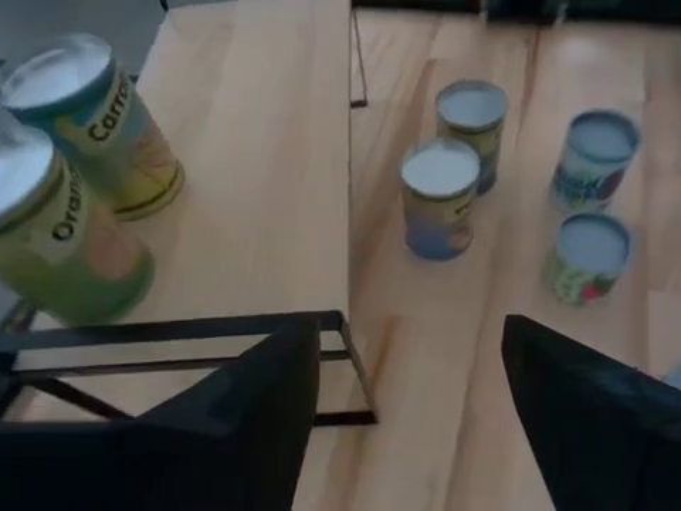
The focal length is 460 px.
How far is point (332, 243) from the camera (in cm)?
29.5
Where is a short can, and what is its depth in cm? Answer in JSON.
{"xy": [470, 104], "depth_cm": 43.3}
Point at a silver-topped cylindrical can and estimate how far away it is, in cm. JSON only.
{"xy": [67, 92], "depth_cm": 24.7}
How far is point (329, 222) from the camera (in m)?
0.305
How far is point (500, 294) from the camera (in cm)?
42.9
